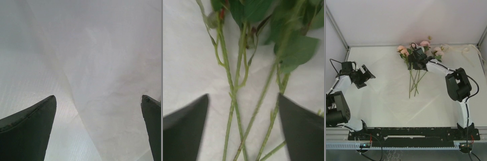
Please estimate the fingertips' distance from the paper at pixel (111, 66). (in inches) Round it. Leave out the unit.

4

